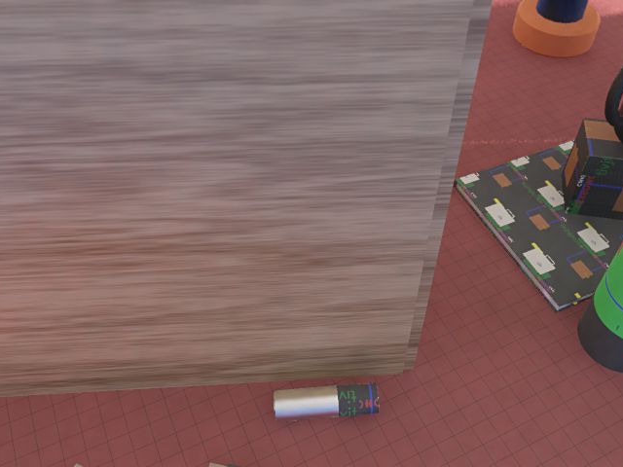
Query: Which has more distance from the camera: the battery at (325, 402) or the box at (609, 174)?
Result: box
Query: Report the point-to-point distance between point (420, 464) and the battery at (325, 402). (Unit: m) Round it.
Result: 0.07
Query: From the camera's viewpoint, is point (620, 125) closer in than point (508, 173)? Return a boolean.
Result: true
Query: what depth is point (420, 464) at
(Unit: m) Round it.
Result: 0.41
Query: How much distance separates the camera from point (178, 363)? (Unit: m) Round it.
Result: 0.43
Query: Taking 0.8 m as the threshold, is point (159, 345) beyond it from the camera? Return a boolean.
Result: false
